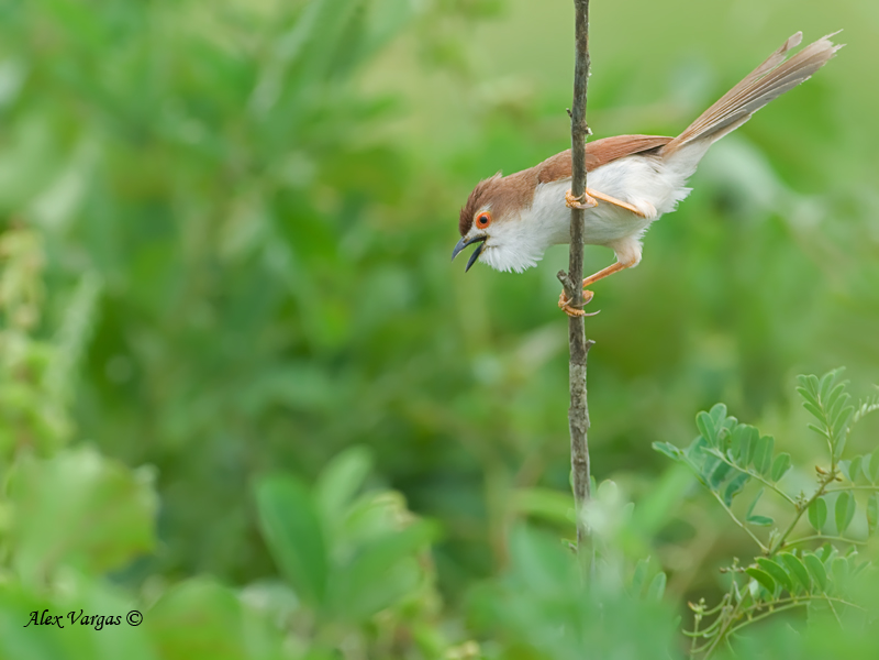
How much is the width of the green leaf at column 79, row 514? In millimeters, please. Answer in JSON. Answer: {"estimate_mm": 66}
Measure the width of the small bird at column 616, row 180 from the image. In millimeters, please. Answer in JSON. Answer: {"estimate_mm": 51}
What's the real length of the small bird at column 616, row 180, longest dimension? In millimeters, please. Answer in JSON. Answer: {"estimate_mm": 175}
How far into the scene is the small bird at column 616, row 180, counting from the camera? In millimeters, please. Answer in JSON. Answer: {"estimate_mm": 551}
